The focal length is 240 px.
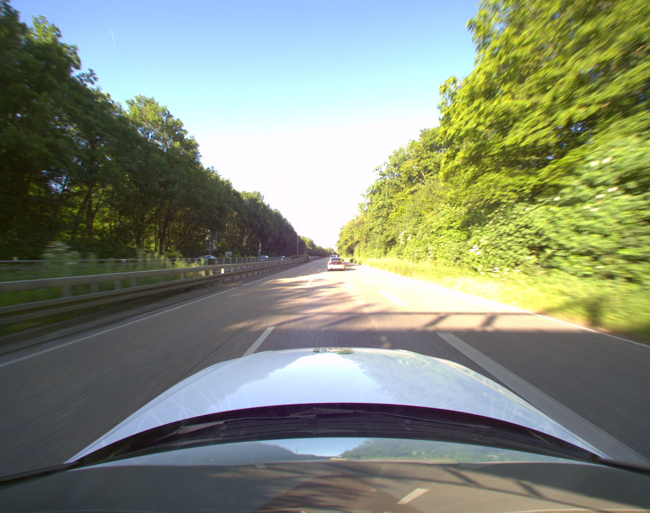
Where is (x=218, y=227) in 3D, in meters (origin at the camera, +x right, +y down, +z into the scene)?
(-18.11, -4.41, 39.69)

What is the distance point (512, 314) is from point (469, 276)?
593cm

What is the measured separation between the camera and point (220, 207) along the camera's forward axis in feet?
132

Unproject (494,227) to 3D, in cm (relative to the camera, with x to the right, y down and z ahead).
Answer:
(734, -122, 1084)

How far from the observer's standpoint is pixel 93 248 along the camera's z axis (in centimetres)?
2429

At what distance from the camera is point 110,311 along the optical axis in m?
6.26

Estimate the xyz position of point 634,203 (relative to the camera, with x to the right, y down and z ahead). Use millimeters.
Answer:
(7764, -1290, 6198)

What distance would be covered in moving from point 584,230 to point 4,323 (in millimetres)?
13676

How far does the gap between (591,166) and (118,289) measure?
44.5 ft

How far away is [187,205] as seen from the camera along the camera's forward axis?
33774mm

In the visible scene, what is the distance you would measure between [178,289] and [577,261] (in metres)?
14.0

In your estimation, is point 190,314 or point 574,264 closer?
point 190,314

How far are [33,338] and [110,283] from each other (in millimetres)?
2882

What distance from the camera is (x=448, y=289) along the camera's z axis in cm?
1119

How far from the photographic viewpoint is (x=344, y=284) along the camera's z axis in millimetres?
13270

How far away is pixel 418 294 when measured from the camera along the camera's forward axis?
31.0 feet

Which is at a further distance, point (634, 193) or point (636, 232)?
point (634, 193)

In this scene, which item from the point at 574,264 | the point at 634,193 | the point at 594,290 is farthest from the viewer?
the point at 574,264

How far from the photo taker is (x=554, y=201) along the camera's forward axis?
28.6ft

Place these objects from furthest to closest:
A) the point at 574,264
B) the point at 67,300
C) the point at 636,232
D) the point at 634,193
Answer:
the point at 574,264, the point at 634,193, the point at 636,232, the point at 67,300

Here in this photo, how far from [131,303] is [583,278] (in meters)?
13.3

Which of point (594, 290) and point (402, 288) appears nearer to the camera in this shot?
point (594, 290)

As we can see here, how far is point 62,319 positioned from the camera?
5256 mm
